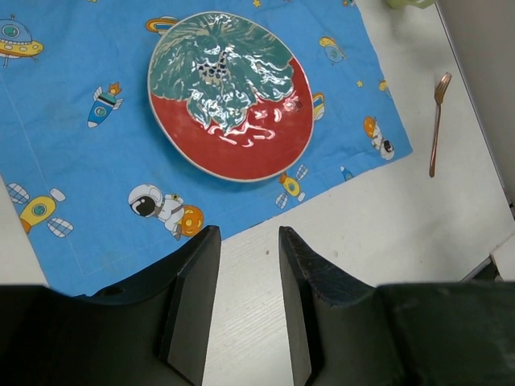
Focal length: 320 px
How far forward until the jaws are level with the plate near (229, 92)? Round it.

27 cm.

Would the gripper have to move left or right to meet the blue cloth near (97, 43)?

Left.

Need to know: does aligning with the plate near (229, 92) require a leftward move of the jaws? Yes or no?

Yes.

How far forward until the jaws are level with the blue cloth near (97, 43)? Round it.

26 cm.

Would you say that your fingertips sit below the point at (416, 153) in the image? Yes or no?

Yes.

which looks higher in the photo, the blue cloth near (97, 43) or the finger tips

The blue cloth near (97, 43).

